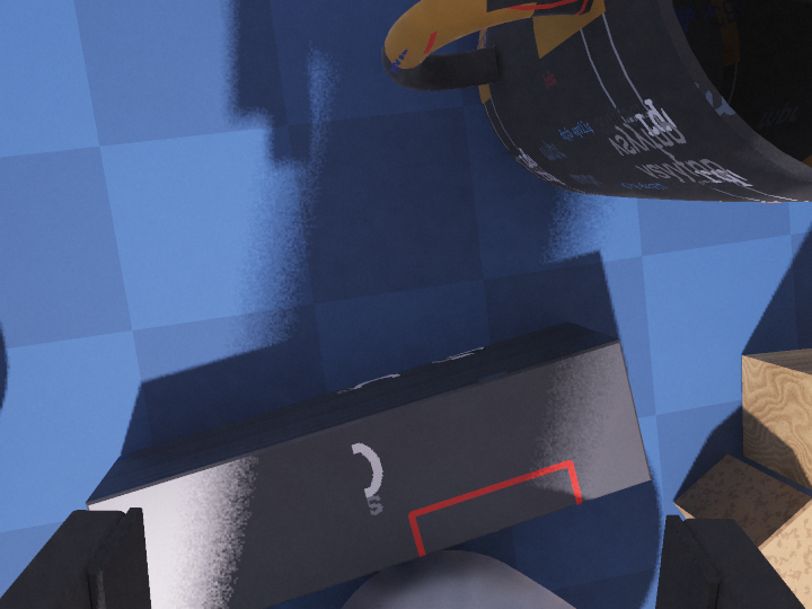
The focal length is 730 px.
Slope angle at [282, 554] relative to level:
0°
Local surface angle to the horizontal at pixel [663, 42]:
89°
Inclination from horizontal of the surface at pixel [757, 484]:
90°
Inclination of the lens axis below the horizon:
79°
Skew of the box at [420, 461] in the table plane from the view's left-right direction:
15°
